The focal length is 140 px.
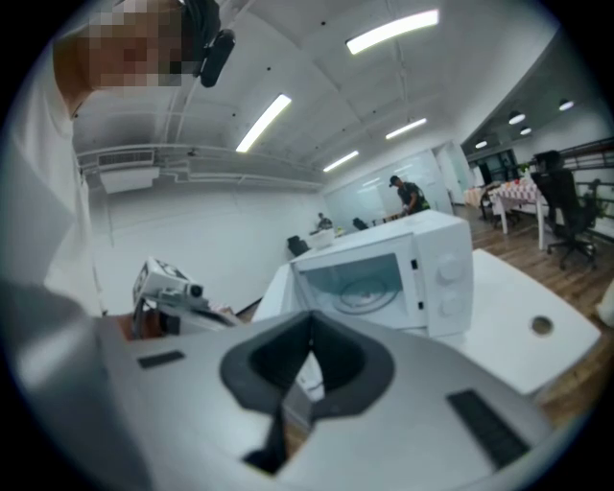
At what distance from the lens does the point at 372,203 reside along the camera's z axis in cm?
482.7

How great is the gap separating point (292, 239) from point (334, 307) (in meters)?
3.223

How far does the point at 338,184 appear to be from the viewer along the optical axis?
213.20 inches

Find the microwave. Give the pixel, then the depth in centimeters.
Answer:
[384,273], 53.0 centimeters

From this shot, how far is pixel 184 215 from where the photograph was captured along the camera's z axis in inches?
90.17

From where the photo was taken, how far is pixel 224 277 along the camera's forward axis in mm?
2550

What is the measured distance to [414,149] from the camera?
3719 millimetres

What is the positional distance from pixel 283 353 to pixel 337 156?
5888 mm

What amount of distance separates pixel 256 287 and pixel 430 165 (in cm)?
614.3

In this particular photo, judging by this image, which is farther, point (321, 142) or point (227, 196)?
point (321, 142)

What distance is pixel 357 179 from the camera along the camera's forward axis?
5.015 meters

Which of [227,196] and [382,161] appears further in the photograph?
[382,161]

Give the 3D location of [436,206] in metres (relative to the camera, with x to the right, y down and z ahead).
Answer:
(3.999, -1.109, 3.720)

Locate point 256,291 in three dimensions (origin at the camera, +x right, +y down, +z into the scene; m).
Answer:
(-1.171, 1.076, 2.927)

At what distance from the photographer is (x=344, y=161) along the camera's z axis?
202.37 inches

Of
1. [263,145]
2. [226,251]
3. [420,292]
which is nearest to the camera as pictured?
[420,292]

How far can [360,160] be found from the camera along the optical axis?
4.824m

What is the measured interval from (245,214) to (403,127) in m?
4.866
